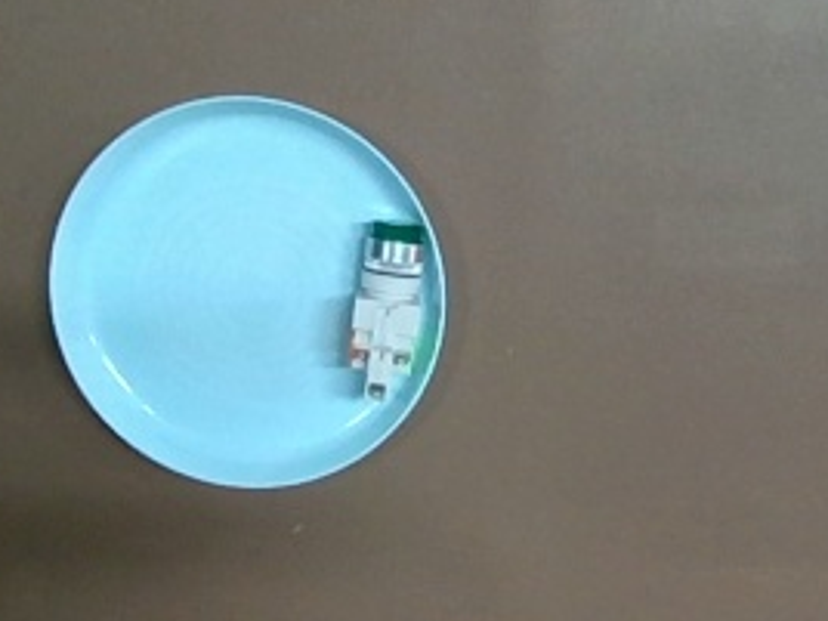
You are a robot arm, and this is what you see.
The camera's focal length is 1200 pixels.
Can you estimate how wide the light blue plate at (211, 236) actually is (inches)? 7.3in
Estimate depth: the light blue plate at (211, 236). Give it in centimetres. 56.6cm
